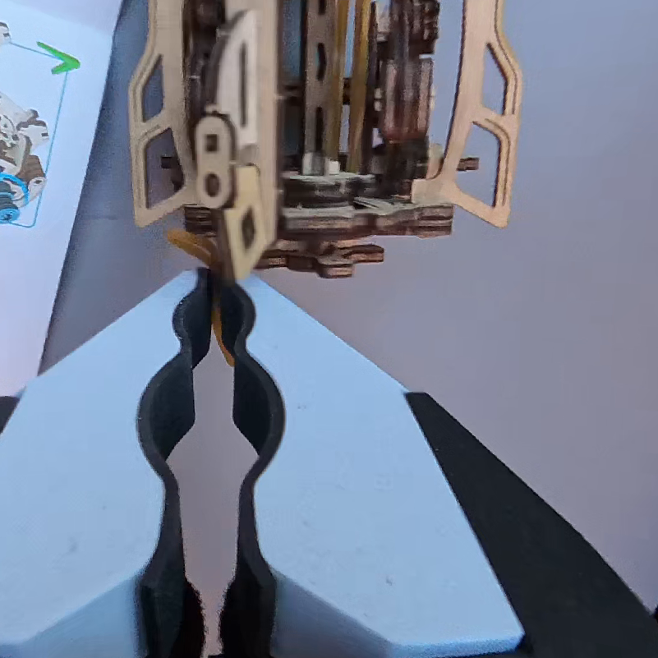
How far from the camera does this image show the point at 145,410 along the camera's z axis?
0.091 meters

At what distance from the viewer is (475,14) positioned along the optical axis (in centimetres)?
12.5

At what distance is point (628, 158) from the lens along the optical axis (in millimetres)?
239

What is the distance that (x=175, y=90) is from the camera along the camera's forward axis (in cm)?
11.9

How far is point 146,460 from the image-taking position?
82 mm

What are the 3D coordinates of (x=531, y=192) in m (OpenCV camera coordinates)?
(0.060, -0.043, 0.225)

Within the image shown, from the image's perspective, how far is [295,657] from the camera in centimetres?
7.2

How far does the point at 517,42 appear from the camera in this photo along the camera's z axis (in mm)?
210

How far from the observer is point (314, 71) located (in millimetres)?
131

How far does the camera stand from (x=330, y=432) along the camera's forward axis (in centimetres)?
9.0
